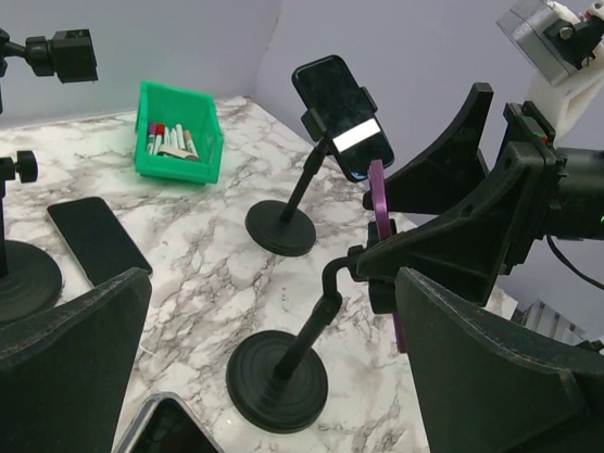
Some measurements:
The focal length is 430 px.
<question>How far apart are the stand at (x=279, y=376) and the surface at (x=372, y=348) in real space, point to point? Roughly is fine.</question>
<answer>6 in</answer>
<question>Where along the depth axis is the stand at (x=279, y=376), counting from the camera? Roughly is fine.</question>
<answer>18 in</answer>
<question>Say which is nearer to the lens: the surface at (x=95, y=359) or the surface at (x=600, y=316).</question>
<answer>the surface at (x=95, y=359)</answer>
<question>Between the surface at (x=314, y=88) and the surface at (x=312, y=39), how far is it? Roughly is fine.</question>
<answer>18 in</answer>
<question>At what distance from the camera does the surface at (x=147, y=186) appear? Roughly is fine.</question>
<answer>24 in</answer>
<question>How far does the camera sit from the surface at (x=121, y=180)? Roughly is fine.</question>
<answer>24 in</answer>
<question>Find the distance between the surface at (x=372, y=348) and the camera. Roughly is fine.</question>
<answer>22 in</answer>
